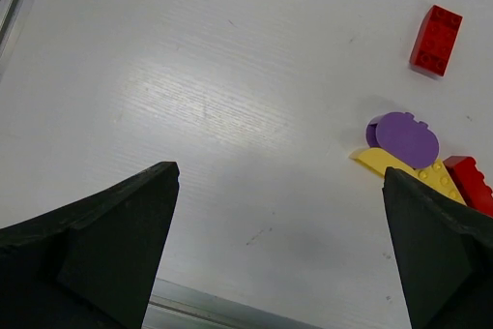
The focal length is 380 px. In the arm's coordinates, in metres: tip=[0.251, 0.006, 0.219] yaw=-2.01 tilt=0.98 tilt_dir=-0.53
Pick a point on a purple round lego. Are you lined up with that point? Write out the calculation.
Purple round lego: at (407, 136)
Going straight down, the gripper lands at: (257, 169)
Gap right in the picture: about 0.132 m
Gap up in the picture: about 0.030 m
Picture right, in the arm's axes = (cos(yaw), sin(yaw)) = (cos(-2.01), sin(-2.01)) = (-0.425, -0.905)
Picture up, in the arm's axes = (-sin(yaw), cos(yaw)) = (0.905, -0.425)
Move = gap right * picture right + gap up * picture up = 0.132 * (-0.425, -0.905) + 0.030 * (0.905, -0.425) = (-0.029, -0.132) m
Target = tip + move = (0.251, 0.006) + (-0.029, -0.132) = (0.222, -0.126) m
Length of the move = sqrt((-0.029)^2 + (-0.132)^2) = 0.135 m
Lined up (within 0.02 m)? 0.135 >= 0.02, so no
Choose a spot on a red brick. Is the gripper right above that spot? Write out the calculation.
Red brick: at (437, 40)
Going straight down, the gripper lands at: (257, 169)
Gap right in the picture: about 0.169 m
Gap up in the picture: about 0.125 m
Picture right, in the arm's axes = (cos(yaw), sin(yaw)) = (cos(-2.01), sin(-2.01)) = (-0.425, -0.905)
Picture up, in the arm's axes = (-sin(yaw), cos(yaw)) = (0.905, -0.425)
Move = gap right * picture right + gap up * picture up = 0.169 * (-0.425, -0.905) + 0.125 * (0.905, -0.425) = (0.041, -0.206) m
Target = tip + move = (0.251, 0.006) + (0.041, -0.206) = (0.292, -0.200) m
Length of the move = sqrt(0.041^2 + (-0.206)^2) = 0.210 m
Lined up (within 0.02 m)? 0.210 >= 0.02, so no
